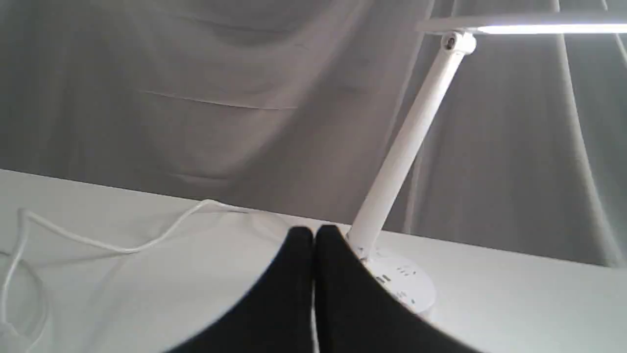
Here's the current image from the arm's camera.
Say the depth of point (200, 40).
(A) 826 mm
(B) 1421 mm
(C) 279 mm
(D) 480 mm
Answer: B
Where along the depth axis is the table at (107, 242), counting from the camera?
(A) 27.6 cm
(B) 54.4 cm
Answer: B
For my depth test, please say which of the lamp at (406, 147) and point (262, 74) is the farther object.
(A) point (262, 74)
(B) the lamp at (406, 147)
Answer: A
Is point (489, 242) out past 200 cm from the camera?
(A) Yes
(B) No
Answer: B
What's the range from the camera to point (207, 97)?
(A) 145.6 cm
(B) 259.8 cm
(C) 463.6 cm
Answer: A
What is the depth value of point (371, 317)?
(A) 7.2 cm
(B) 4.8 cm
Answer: A
